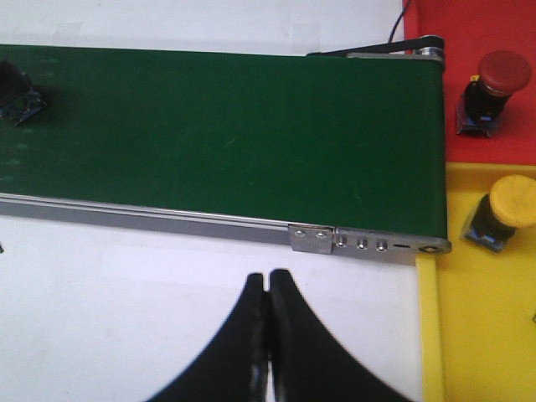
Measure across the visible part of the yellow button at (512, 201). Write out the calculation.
Physical span ≈ 3.6 cm
Edge pixels: (512, 175), (512, 226)
Apparent span = 226 - 175 = 51 px
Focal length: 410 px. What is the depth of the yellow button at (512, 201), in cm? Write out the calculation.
Depth = focal length · physical span / apparent span = 410 · 3.6 / 51 = 28.9 cm
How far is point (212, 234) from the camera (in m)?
0.380
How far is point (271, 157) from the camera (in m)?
0.324
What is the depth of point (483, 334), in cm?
32.4
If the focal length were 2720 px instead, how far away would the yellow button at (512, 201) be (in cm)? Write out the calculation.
Depth = focal length · physical span / apparent span = 2720 · 3.6 / 51 = 192.0 cm
